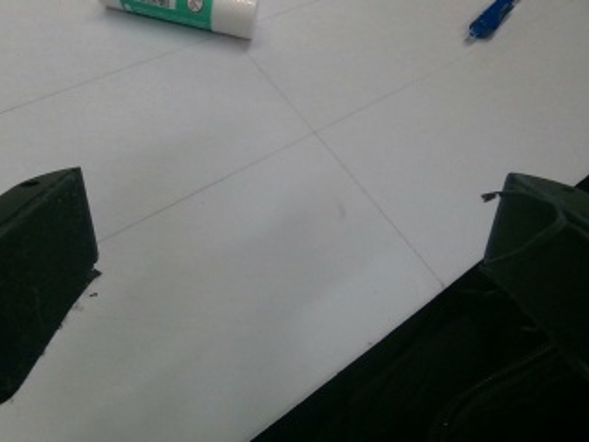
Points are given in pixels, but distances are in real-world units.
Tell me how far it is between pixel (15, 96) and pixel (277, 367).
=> 19.5 cm
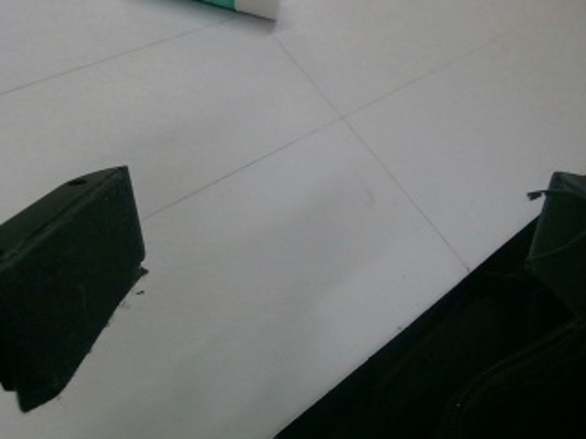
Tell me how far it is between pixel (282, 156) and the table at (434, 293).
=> 10.2 cm
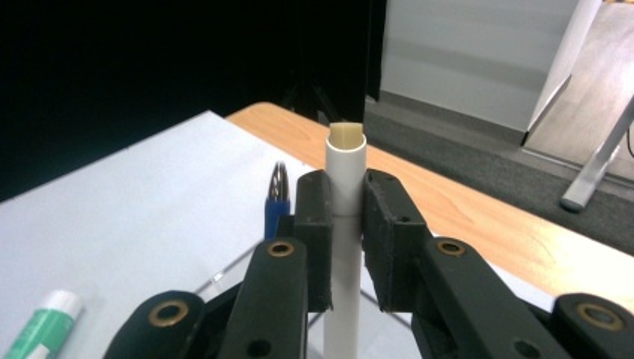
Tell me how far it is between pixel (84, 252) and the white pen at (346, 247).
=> 29.0 cm
